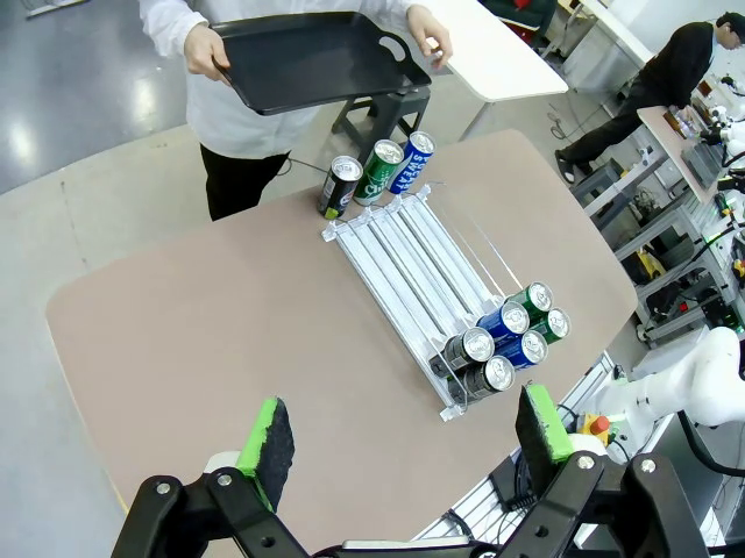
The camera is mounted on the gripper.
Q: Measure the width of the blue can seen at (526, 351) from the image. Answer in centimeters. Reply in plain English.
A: Just about 6.1 cm.
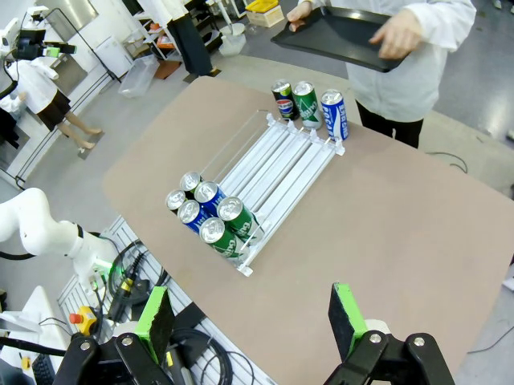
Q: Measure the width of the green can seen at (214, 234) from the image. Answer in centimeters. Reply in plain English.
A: Just about 4.6 cm.
